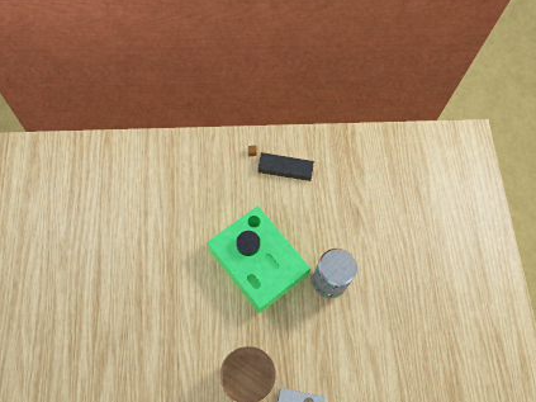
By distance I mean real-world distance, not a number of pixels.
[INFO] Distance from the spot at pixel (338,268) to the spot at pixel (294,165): 11 in
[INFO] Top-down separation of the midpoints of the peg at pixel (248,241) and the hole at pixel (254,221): 2 in
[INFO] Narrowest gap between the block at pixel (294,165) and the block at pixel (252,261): 4 in
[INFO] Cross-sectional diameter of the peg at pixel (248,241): 2 in
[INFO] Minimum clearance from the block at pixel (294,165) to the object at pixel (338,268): 8 in
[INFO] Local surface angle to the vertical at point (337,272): 90 deg
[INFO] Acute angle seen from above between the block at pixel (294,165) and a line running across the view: 9 deg
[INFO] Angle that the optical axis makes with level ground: 67 deg
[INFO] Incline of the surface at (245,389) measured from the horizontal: 0 deg
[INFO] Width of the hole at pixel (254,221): 1 in
